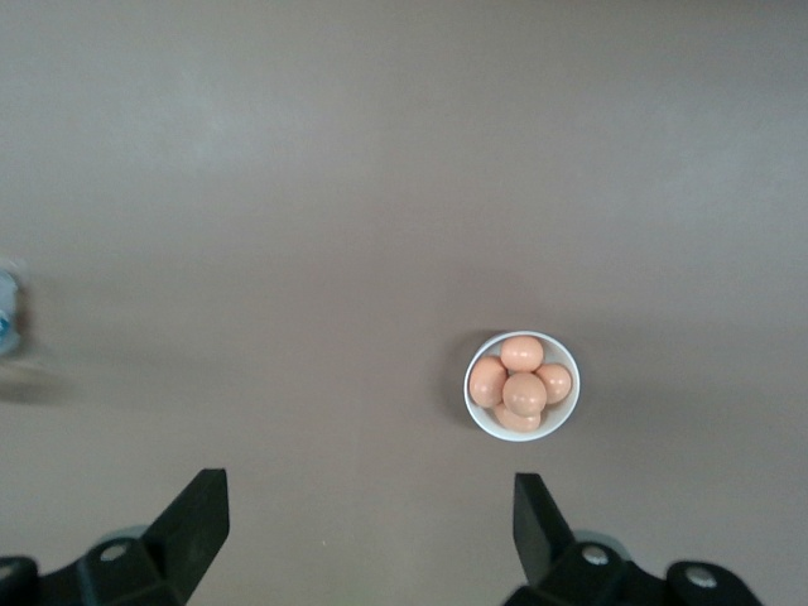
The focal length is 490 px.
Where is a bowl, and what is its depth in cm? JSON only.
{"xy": [557, 354], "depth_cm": 51.2}
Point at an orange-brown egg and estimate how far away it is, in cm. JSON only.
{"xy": [523, 392], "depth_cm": 47.9}
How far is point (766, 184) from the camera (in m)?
0.501
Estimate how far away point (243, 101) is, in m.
0.489
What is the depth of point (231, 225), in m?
0.514
